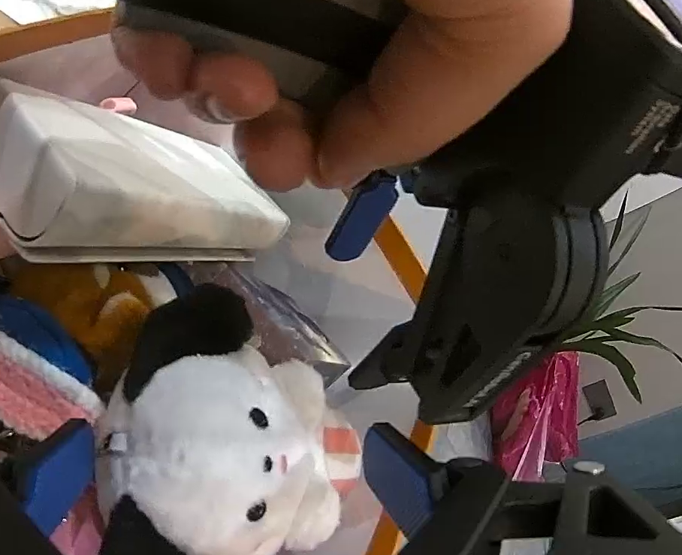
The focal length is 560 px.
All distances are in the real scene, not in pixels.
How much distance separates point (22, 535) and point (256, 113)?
87mm

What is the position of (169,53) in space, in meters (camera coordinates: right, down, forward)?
(-0.032, -0.044, 0.101)

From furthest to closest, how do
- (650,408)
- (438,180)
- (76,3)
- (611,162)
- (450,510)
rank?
(650,408)
(76,3)
(438,180)
(611,162)
(450,510)

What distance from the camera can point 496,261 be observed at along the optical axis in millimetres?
135

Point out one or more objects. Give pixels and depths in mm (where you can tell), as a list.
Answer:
- brown plush [98, 303]: 182 mm
- white wrapped box [107, 183]

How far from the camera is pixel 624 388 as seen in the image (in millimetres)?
1731

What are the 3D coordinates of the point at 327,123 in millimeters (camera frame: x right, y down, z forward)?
(-2, -33, 121)

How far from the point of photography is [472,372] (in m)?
0.147

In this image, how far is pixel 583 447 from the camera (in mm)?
1885

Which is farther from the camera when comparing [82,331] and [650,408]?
[650,408]

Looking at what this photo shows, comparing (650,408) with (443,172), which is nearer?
(443,172)

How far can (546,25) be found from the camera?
3.05 inches

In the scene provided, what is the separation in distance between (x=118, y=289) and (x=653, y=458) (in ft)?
7.130

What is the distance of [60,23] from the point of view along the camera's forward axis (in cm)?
16.5

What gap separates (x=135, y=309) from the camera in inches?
7.25

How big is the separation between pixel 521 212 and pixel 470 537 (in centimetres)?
7.6

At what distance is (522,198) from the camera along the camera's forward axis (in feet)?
0.404

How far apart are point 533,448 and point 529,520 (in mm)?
1525
